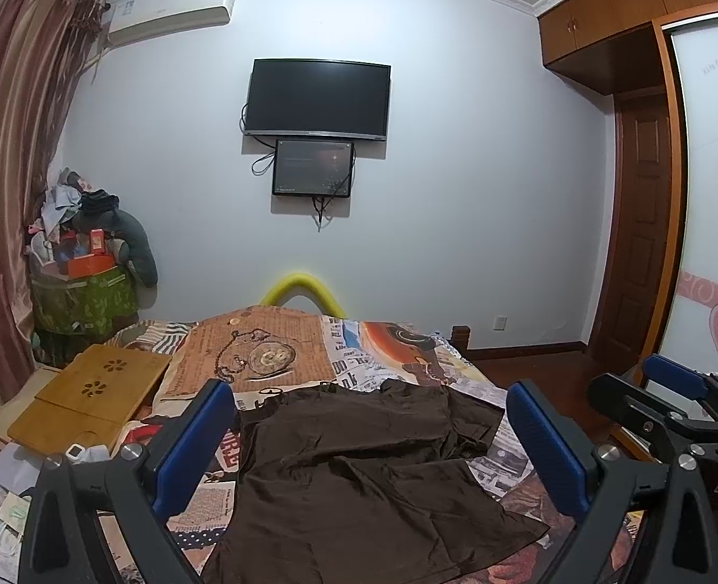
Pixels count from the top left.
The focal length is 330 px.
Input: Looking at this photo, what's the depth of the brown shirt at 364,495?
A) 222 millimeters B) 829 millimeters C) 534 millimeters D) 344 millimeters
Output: D
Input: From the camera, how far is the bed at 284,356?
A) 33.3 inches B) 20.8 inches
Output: A
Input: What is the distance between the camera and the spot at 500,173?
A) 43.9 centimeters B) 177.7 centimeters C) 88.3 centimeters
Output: B
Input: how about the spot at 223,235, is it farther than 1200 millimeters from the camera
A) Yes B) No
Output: A
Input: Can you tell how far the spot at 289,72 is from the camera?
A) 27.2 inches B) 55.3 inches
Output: B
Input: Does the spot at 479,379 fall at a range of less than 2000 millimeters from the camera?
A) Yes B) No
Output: A
